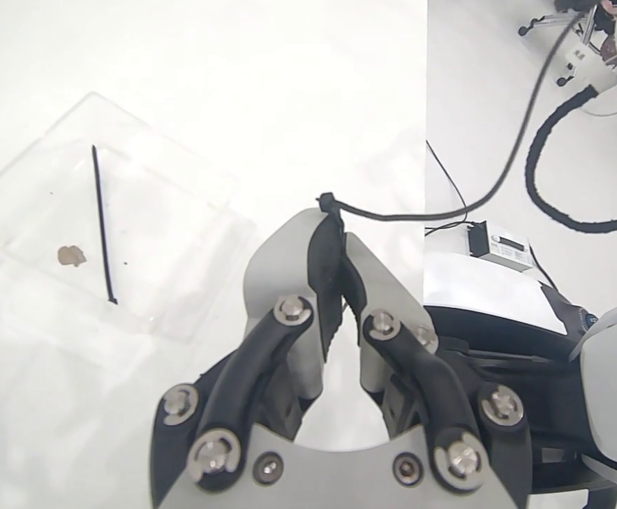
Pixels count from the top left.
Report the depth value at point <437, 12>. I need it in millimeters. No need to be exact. 1724
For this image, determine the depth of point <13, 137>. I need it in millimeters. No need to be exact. 197
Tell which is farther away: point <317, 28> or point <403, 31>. point <403, 31>
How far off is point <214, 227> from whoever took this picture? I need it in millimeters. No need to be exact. 228
